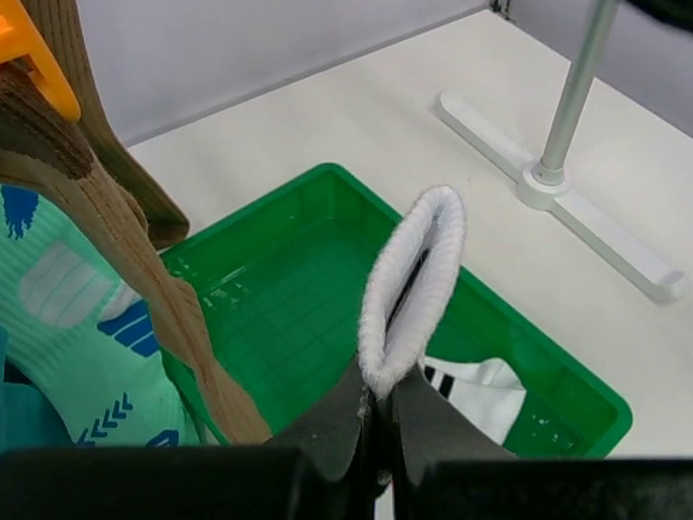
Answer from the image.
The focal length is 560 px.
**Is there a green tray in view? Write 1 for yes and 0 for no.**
1

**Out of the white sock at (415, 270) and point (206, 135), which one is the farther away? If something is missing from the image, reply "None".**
point (206, 135)

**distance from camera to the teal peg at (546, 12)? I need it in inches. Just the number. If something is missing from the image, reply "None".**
None

